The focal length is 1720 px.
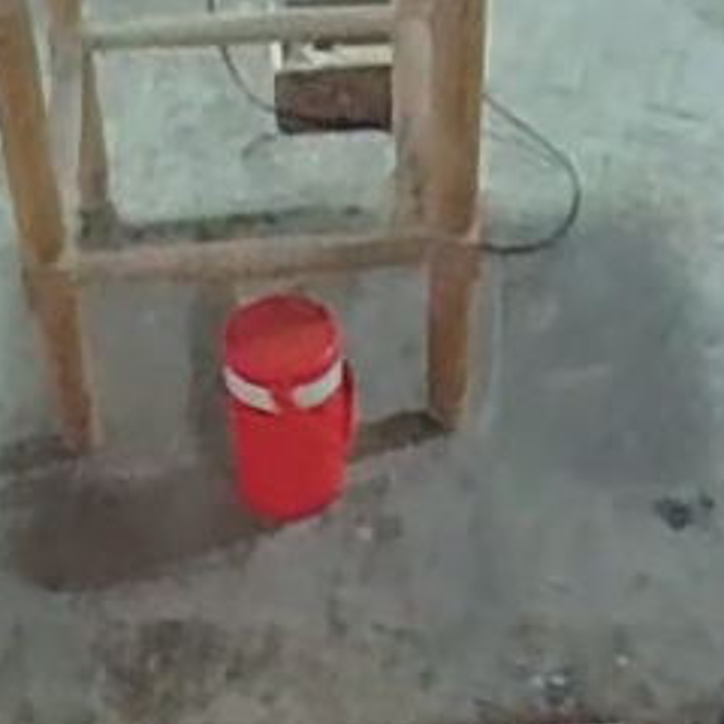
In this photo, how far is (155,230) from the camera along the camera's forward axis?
83.24 inches

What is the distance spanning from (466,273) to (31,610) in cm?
53.0

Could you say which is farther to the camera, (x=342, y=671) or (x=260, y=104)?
(x=260, y=104)

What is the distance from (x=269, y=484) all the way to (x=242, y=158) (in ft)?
1.906

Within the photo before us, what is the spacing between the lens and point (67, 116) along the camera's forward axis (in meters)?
2.015

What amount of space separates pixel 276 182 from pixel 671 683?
0.823 metres

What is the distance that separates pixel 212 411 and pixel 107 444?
0.374ft

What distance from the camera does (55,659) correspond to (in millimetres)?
1583

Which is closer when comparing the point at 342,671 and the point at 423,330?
the point at 342,671

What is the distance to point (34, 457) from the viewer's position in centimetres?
175.1

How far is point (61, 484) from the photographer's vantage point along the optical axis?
1.724m

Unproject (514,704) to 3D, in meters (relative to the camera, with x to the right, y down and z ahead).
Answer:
(0.132, 0.300, 1.548)

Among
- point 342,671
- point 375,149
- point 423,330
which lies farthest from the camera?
point 375,149

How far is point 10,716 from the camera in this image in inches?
60.96

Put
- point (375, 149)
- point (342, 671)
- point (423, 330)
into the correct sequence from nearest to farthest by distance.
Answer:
point (342, 671)
point (423, 330)
point (375, 149)

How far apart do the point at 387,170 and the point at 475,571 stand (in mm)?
586

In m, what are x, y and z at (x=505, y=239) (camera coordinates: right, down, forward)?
(0.163, -0.140, 1.980)

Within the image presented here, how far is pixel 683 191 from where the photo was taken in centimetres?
206.3

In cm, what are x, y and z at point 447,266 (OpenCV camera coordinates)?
(8.4, -9.3, 168.8)

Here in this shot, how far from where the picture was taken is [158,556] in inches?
67.65

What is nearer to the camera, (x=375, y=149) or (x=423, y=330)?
(x=423, y=330)

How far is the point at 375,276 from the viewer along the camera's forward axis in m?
1.707

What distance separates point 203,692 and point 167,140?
869 mm
